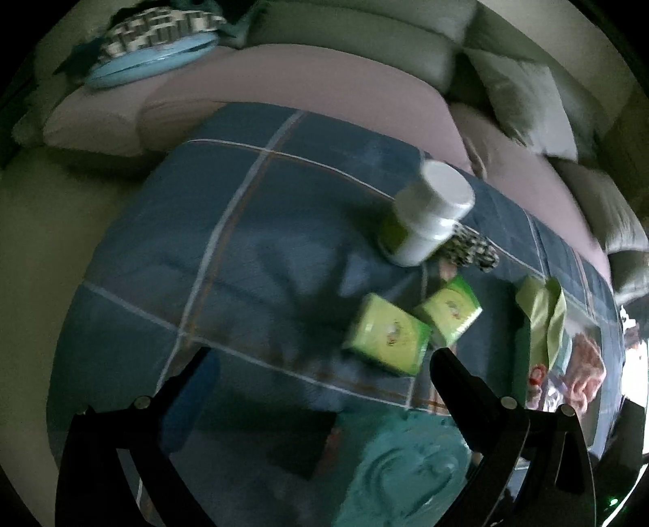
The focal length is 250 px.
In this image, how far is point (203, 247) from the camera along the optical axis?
0.661ft

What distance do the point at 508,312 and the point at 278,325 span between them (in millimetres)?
262

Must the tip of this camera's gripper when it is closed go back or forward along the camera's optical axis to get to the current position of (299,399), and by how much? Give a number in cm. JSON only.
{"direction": "forward", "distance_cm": 4.1}

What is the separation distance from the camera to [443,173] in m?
0.169

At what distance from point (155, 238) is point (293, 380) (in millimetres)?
179

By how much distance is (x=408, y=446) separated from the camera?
0.330ft

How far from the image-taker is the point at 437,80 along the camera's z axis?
0.594 meters

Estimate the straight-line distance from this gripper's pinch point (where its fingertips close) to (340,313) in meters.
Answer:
0.077

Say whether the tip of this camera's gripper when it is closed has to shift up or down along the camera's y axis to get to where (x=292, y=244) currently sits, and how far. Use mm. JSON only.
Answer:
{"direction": "up", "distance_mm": 65}

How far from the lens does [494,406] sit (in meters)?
0.062

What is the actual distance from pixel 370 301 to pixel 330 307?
3.5cm

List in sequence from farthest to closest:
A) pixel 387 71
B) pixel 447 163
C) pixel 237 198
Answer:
pixel 387 71, pixel 447 163, pixel 237 198

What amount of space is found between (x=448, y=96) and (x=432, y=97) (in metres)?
0.251

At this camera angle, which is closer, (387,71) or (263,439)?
(263,439)

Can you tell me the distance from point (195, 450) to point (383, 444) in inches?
5.50

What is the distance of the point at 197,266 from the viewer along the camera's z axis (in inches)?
7.66

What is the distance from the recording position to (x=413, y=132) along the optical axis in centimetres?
37.8

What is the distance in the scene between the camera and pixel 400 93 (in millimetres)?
452

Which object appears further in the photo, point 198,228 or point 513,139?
point 513,139

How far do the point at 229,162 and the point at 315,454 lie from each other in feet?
0.973

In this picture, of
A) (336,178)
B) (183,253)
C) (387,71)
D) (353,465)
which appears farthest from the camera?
(387,71)

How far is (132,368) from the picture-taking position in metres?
0.149

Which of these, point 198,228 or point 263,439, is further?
point 198,228

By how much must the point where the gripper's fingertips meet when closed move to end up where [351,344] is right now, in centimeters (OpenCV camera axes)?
(2.1, 1.3, 4.4)

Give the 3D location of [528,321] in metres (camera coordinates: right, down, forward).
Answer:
(0.232, 0.048, 0.208)

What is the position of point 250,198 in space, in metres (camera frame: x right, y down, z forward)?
(-0.071, -0.079, 0.230)

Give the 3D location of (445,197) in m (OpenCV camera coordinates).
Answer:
(0.088, -0.059, 0.158)
